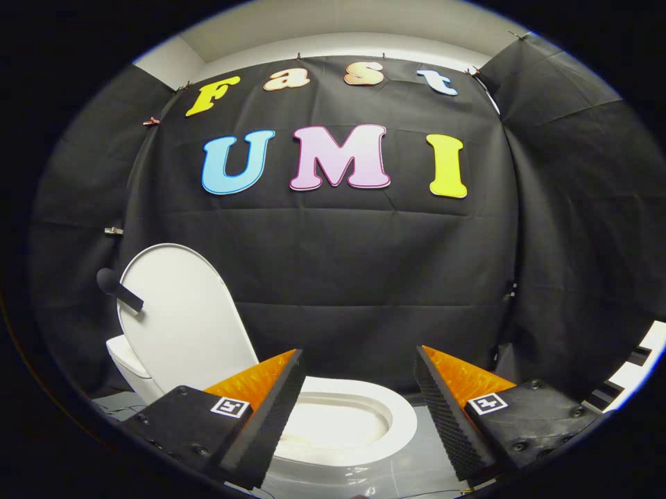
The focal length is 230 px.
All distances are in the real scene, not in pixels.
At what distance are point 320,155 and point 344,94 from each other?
1.319 ft

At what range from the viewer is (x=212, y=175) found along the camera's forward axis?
0.800m

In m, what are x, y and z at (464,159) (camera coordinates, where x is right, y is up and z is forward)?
(0.521, 0.437, 0.749)

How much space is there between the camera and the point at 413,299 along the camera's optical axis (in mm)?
755

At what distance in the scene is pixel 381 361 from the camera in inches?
29.47

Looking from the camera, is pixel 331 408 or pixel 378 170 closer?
pixel 331 408

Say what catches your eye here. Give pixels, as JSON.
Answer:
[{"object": "short dark handle", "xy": [119, 290]}, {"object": "cistern", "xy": [127, 364]}, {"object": "white lid", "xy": [185, 319]}]

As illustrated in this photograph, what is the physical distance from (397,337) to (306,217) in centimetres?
59.4

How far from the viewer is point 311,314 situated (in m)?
0.764

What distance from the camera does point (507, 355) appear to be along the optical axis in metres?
0.657

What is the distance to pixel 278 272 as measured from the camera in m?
0.775

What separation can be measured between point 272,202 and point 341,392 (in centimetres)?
72.0

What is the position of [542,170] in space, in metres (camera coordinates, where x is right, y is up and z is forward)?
(0.843, 0.398, 0.581)

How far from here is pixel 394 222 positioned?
0.768 metres

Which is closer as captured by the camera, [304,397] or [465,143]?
[304,397]

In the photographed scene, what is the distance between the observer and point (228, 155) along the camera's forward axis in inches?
31.64

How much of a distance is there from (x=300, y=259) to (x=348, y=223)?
0.717 feet
